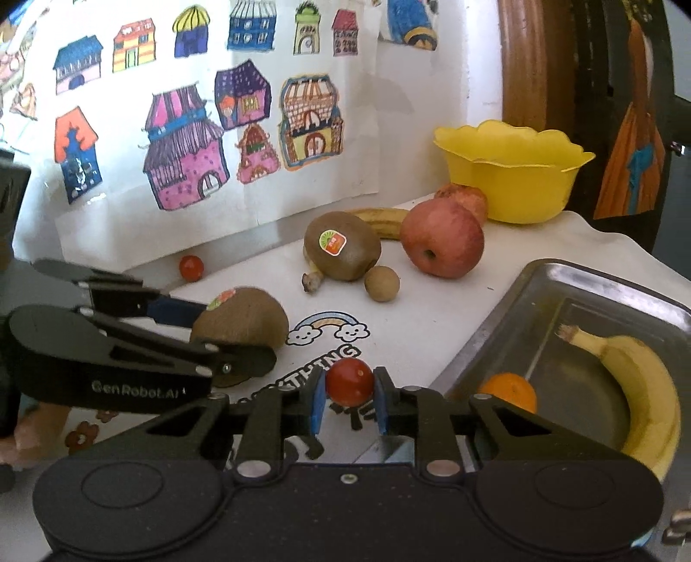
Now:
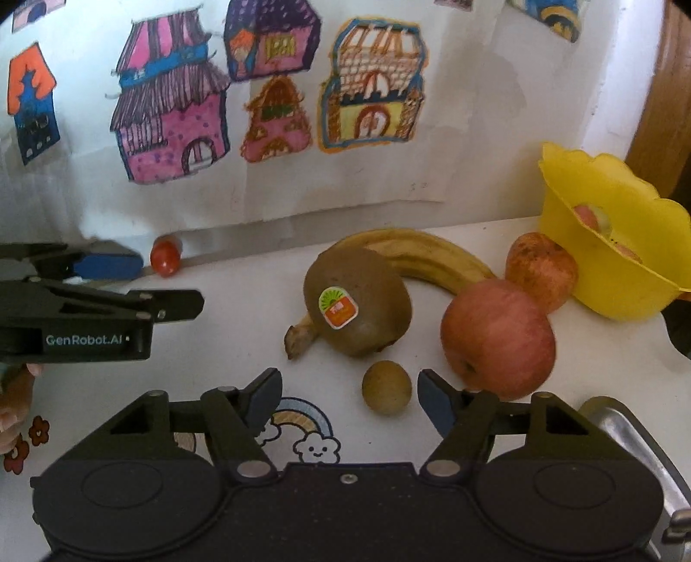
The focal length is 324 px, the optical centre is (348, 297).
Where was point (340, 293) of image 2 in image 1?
[331, 232]
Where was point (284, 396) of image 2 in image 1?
[315, 313]
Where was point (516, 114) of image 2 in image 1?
[409, 115]
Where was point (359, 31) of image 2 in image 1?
[293, 86]
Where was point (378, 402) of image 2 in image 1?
[382, 290]
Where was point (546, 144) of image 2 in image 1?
[437, 129]
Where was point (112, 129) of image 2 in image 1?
[145, 171]
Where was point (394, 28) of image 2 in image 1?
[313, 80]
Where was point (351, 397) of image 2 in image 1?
[361, 301]
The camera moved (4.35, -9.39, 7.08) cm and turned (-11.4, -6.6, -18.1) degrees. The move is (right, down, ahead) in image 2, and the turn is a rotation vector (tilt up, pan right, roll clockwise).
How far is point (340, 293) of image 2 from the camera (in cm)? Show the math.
Same point in image 1: (331, 232)
Lens distortion: small
Corrected for the turn = (331, 232) rotated by (11.4, 6.6, 18.1) degrees = (401, 166)
Parallax in y = 166 - 293 = -127 px
Pixels from centre = 166 - 297 = -131 px
Depth = (focal length * move down - pixels from centre * move ahead) / parallax = (324 * (-9.39) - (-131) * 7.08) / (-127) = (-3042.36 - (-927.48)) / (-127) = -2114.88 / (-127) = 16.7 cm
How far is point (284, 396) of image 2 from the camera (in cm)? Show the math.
Same point in image 1: (315, 313)
Lens distortion: small
Corrected for the turn = (315, 313) rotated by (11.4, 6.6, 18.1) degrees = (359, 244)
Parallax in y = 244 - 396 = -152 px
Pixels from centre = 244 - 297 = -53 px
Depth = (focal length * move down - pixels from centre * move ahead) / parallax = (324 * (-9.39) - (-53) * 7.08) / (-152) = (-3042.36 - (-375.24)) / (-152) = -2667.12 / (-152) = 17.5 cm
